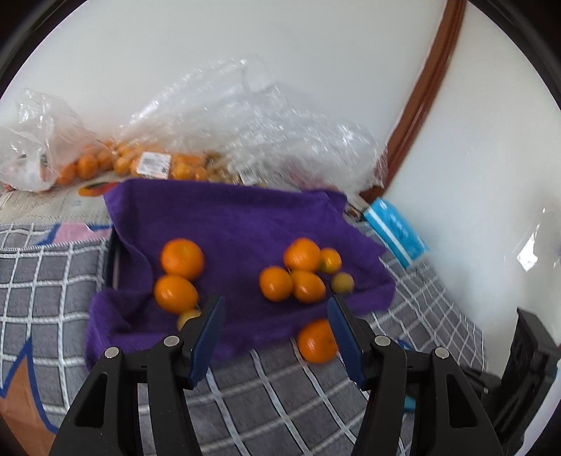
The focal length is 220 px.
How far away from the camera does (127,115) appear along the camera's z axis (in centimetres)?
26.6

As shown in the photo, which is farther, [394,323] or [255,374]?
[394,323]

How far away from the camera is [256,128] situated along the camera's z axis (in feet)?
1.078

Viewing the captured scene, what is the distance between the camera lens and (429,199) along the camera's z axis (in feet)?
1.724

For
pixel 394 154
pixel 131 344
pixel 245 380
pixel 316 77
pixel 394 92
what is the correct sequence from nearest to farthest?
pixel 131 344, pixel 245 380, pixel 316 77, pixel 394 92, pixel 394 154

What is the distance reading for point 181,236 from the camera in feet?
0.745

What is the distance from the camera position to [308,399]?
148 millimetres

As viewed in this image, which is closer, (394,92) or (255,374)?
(255,374)

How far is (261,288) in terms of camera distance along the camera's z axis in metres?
0.205

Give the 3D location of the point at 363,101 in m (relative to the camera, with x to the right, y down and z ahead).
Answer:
(0.229, -0.378, 0.450)

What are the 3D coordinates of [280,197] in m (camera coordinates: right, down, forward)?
(0.006, -0.074, 0.336)

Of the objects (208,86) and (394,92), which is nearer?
(208,86)

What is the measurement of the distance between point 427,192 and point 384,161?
19.2cm

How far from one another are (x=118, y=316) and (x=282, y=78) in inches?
18.41

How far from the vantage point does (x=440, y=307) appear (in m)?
0.326

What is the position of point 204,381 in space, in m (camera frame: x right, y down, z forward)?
(-0.055, 0.104, 0.132)

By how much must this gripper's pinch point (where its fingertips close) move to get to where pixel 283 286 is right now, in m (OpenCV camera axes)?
(0.007, 0.005, 0.072)

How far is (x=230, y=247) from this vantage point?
24.6 cm

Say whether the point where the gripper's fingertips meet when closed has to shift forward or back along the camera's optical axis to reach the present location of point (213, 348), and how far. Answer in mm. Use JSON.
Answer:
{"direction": "back", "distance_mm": 46}

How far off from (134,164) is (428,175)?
73.5 centimetres

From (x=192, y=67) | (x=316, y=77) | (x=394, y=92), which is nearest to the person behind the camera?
(x=192, y=67)

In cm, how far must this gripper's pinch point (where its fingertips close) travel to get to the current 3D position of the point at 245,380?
7.9

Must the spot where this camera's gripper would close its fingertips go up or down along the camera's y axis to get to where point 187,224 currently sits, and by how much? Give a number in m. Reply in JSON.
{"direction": "up", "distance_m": 0.059}

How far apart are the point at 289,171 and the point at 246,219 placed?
128 mm

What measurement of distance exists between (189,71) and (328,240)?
388mm

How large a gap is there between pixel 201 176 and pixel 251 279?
193mm

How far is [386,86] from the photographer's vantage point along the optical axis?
431mm
